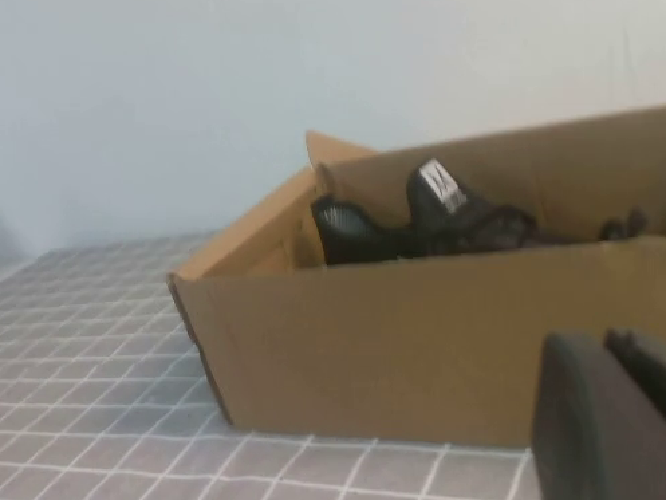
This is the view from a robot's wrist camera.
The depth at the box seen at (442, 333) is 457 millimeters.
The depth at the surface at (182, 15) is 855 millimeters.
Looking at the surface at (626, 358) and the surface at (279, 318), the camera sits closer to the surface at (626, 358).
As far as I can tell, the surface at (62, 459) is 607 millimeters from the camera.
The estimated depth of the surface at (641, 23) from the camera is 669 millimeters.
From where the picture was taken, the surface at (606, 19) is about 677 millimeters away.
The real-world distance between the surface at (606, 19) and the box seen at (442, 333) is approximately 360 millimeters.
